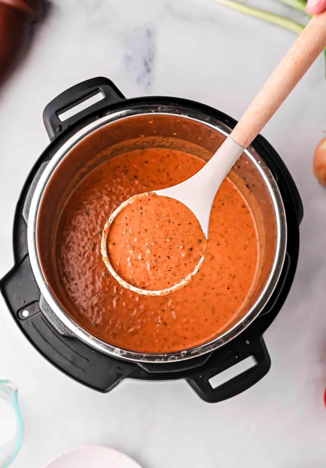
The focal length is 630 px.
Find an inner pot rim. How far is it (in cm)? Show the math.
Position in the image: (154, 355)
Edge pixels: (34, 194), (276, 280)
Size in the image = sqrt((276 - 34)^2 + (280 - 194)^2) = 257 px
Actual size ≈ 23.8 cm
Distance = focal length * actual size / size in the image = 630 * 23.8 / 257 = 58.3 cm
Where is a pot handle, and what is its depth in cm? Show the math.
Position in the image: (235, 381)
Edge pixels: (198, 393), (268, 354)
Size in the image = sqrt((268 - 198)^2 + (393 - 354)^2) = 80 px
Actual size ≈ 7.5 cm
Distance = focal length * actual size / size in the image = 630 * 7.5 / 80 = 59.1 cm
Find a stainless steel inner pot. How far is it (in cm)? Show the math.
Position in the image: (157, 136)
Edge pixels: (40, 177), (286, 236)
Size in the image = sqrt((286 - 40)^2 + (236 - 177)^2) = 253 px
Actual size ≈ 24.3 cm
Distance = focal length * actual size / size in the image = 630 * 24.3 / 253 = 60.5 cm
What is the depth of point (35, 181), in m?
0.594
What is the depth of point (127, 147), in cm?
65.0
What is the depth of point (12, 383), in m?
0.654
